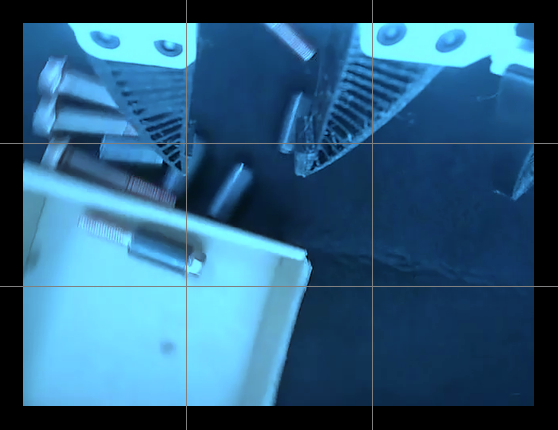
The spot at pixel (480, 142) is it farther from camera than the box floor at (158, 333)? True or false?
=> True.
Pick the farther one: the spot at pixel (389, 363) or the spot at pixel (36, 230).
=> For the spot at pixel (389, 363) versus the spot at pixel (36, 230), the deeper object is the spot at pixel (389, 363).
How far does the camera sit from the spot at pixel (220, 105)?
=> The spot at pixel (220, 105) sits 0.245 m from the camera.
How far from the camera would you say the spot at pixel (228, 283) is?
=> In this image, the depth of the spot at pixel (228, 283) is roughly 0.251 m.
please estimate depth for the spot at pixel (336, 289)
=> The distance from the camera to the spot at pixel (336, 289) comes out to 0.280 m.
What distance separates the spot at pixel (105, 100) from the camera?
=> The range from the camera to the spot at pixel (105, 100) is 0.214 m.
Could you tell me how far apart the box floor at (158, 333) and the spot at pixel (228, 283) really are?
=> As the crow flies, the box floor at (158, 333) to the spot at pixel (228, 283) is 0.056 m.
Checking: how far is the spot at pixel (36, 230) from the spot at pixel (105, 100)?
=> The real-world distance between the spot at pixel (36, 230) and the spot at pixel (105, 100) is approximately 0.088 m.
